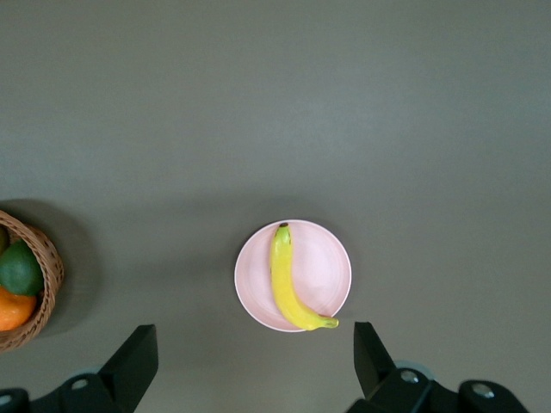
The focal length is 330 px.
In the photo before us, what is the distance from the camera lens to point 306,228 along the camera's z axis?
558mm

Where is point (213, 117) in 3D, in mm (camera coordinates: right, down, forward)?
(-104, -148, 544)

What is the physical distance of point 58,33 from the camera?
0.526 metres

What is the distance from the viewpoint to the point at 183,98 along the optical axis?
1.772ft

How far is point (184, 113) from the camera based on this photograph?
21.39 inches

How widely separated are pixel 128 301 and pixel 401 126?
0.558 meters

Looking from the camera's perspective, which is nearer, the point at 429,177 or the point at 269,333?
the point at 429,177

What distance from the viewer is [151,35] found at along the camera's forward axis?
0.527 m

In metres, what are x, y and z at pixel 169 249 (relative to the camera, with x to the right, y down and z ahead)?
(-0.188, 0.071, 0.576)

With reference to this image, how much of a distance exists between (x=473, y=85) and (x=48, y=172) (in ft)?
2.361

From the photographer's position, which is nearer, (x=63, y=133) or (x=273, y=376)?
(x=63, y=133)

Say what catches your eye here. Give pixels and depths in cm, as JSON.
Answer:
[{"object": "pink plate", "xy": [323, 262], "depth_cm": 57.2}]

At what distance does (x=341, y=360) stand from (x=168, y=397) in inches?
12.94

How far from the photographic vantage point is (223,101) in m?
0.541

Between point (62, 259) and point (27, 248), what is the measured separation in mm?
68

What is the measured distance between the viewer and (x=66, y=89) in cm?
53.7

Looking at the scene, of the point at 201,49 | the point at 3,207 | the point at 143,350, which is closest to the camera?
the point at 143,350

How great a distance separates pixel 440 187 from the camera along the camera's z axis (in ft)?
1.842
